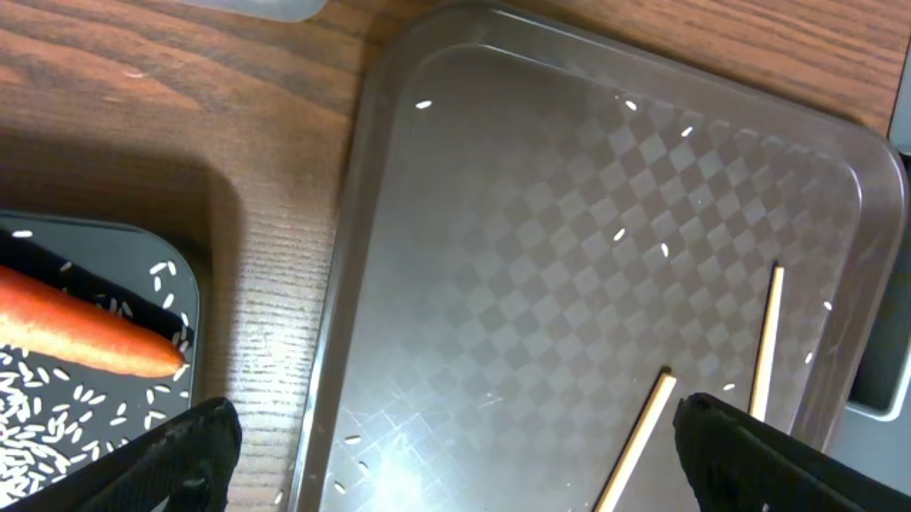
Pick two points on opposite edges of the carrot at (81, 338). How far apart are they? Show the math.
True span ≈ 2.1 cm
Edges: (72, 362), (94, 308)
Span in the image = √((94 - 72)² + (362 - 308)²) = 58 px
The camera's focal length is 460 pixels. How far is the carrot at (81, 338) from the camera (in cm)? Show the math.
Distance = focal length · true span / span in the image = 460 · 2.1 / 58 = 16.7 cm
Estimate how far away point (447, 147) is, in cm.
20.6
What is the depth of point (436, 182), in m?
0.207
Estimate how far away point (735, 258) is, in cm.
24.9
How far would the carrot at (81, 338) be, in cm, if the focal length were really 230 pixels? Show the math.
Distance = focal length · true span / span in the image = 230 · 2.1 / 58 = 8.3 cm
